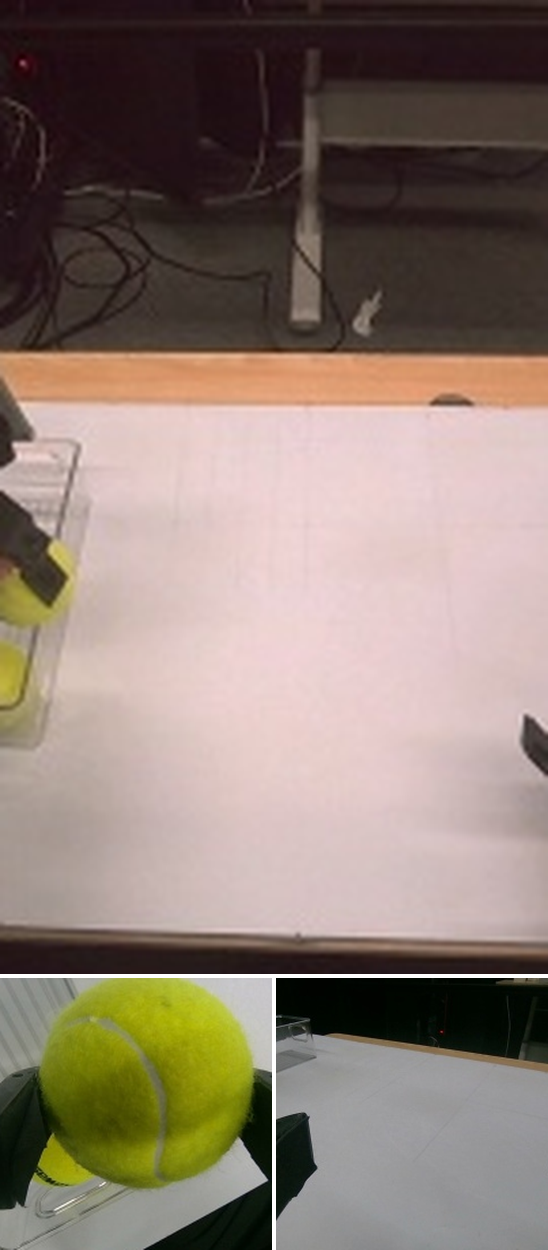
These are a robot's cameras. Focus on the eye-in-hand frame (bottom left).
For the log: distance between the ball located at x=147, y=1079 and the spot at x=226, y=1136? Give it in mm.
33

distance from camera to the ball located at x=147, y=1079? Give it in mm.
79

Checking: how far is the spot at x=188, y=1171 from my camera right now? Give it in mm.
93

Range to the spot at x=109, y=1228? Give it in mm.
266

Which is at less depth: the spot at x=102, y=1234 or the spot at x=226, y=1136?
spot at x=226, y=1136

